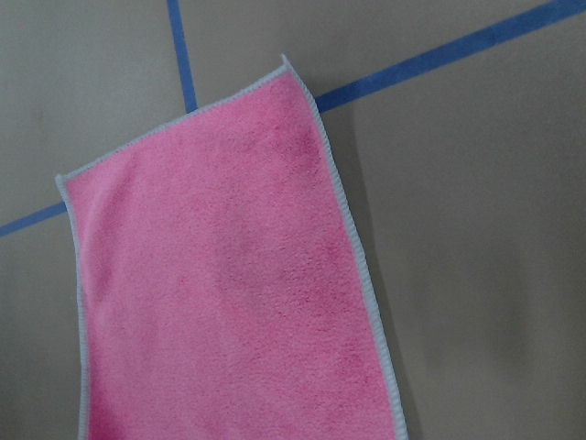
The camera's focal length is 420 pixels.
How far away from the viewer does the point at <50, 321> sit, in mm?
372 millimetres
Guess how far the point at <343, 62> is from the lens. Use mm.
236 millimetres
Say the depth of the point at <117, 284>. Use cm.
32.6 centimetres
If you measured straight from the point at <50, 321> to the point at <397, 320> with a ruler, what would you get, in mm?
311 millimetres
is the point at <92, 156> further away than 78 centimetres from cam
No
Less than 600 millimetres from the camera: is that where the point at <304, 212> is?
Yes
